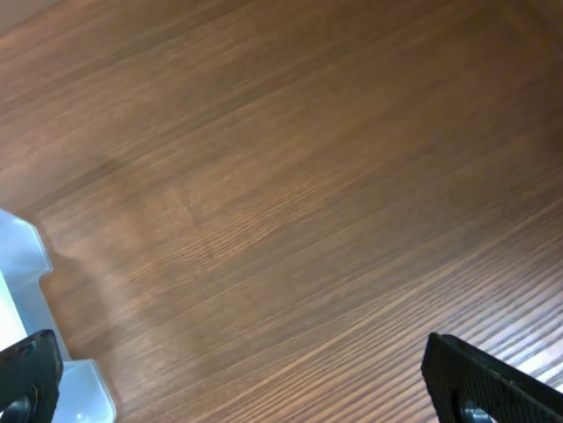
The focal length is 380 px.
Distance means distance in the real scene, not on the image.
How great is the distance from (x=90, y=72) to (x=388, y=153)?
35.8 centimetres

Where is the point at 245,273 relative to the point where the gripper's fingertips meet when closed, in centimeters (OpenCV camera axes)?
(-2.9, 2.8, 29.3)

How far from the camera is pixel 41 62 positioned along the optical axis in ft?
1.431

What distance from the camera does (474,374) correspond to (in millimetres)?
79

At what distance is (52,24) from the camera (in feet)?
1.469

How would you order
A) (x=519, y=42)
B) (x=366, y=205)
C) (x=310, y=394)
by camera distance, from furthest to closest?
(x=519, y=42) > (x=366, y=205) > (x=310, y=394)

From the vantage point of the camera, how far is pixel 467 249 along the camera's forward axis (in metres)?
0.398

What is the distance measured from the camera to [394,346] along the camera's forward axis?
37.6 cm

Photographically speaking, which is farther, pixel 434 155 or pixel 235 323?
pixel 434 155

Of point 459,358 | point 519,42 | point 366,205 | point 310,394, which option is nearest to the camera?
point 459,358

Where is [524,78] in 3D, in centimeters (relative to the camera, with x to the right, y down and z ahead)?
(26.9, -14.8, 44.1)

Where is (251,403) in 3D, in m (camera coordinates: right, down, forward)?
(-0.029, 0.183, 0.362)

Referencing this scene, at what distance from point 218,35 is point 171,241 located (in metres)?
0.250

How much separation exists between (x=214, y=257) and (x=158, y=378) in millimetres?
129

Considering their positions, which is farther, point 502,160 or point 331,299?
point 502,160

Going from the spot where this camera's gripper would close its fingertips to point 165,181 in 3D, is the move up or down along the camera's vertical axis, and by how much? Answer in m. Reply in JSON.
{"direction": "up", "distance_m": 0.067}

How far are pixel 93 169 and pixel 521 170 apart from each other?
461mm

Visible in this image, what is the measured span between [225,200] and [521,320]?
31.4cm

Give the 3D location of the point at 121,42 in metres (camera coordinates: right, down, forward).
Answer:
(-0.194, -0.204, 0.444)

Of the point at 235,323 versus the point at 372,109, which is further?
the point at 372,109

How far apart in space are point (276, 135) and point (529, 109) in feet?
0.909

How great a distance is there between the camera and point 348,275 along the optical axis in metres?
0.390

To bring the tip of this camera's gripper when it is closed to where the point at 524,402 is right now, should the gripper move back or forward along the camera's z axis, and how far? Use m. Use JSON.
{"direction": "back", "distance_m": 0.028}

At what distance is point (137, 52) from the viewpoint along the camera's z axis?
1.448ft

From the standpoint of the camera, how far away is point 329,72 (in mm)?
439

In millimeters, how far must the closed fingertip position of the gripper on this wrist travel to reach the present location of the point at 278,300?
293

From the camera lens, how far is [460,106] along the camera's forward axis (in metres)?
0.432
